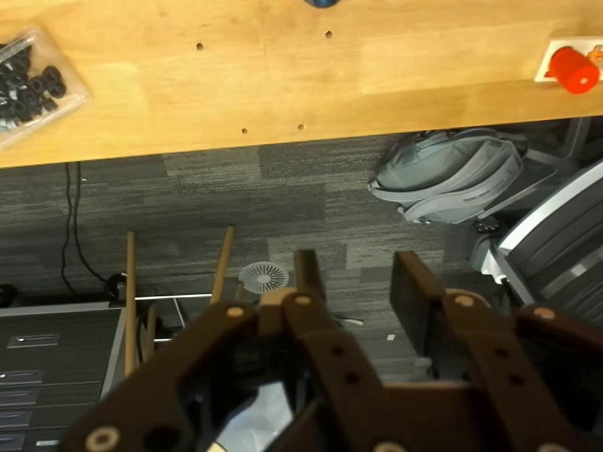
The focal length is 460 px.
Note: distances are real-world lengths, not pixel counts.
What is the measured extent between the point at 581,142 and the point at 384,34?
1173mm

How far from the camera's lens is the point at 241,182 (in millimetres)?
1730

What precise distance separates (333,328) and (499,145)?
4.777 ft

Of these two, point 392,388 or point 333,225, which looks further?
point 333,225

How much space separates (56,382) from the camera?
5.345 ft

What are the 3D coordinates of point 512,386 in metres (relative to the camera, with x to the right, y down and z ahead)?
(0.039, 0.030, 0.089)

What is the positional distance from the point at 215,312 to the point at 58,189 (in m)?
1.83

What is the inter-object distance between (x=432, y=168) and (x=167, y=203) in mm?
991

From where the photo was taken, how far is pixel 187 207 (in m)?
1.80

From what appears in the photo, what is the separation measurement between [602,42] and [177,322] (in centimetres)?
211.5

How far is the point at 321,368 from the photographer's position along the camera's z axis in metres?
0.09

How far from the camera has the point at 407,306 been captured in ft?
0.52

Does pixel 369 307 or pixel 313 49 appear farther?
pixel 369 307

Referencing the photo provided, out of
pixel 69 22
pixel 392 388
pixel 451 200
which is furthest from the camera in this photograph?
pixel 451 200

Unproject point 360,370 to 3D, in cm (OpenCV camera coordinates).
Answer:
(1.1, 2.8, 9.2)

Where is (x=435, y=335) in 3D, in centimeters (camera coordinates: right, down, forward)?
(3.8, 3.1, 13.4)

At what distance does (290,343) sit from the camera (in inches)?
4.56

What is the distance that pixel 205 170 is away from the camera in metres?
1.68

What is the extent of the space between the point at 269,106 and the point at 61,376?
1.50 metres

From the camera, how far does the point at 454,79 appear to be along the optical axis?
616mm

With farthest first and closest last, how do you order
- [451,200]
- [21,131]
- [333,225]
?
[333,225] → [451,200] → [21,131]

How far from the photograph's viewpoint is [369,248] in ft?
6.62
